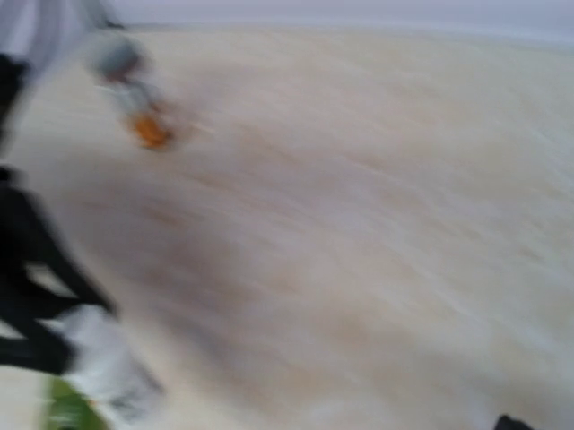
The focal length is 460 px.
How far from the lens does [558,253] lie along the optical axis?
0.268 metres

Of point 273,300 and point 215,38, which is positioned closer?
point 273,300

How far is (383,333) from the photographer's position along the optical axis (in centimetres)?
27.0

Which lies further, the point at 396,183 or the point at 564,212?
the point at 396,183

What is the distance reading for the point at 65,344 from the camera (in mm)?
178

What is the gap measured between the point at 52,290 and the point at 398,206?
237 millimetres

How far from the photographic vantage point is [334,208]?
348 millimetres

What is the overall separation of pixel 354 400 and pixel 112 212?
0.289 meters

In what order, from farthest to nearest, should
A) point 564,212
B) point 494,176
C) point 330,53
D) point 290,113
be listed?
point 330,53, point 290,113, point 494,176, point 564,212

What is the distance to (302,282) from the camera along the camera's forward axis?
31.1cm

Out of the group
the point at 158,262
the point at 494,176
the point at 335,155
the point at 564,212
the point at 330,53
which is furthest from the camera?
the point at 330,53

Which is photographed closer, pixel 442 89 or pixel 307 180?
pixel 307 180

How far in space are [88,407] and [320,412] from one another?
14.5 cm

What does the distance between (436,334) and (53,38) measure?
85.8 centimetres

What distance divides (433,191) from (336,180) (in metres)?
0.078

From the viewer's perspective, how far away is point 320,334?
28.1cm

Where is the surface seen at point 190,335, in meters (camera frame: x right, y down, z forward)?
(-0.063, 0.083, 0.306)

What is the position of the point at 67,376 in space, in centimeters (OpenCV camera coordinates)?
(-9.4, 7.1, 18.3)

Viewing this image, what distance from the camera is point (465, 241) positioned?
0.295 metres

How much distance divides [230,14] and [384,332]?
1.855 feet

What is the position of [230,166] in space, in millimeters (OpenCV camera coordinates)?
(-47, -45, 415)

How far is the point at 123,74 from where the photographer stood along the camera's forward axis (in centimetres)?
40.3

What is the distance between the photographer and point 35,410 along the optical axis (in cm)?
29.7
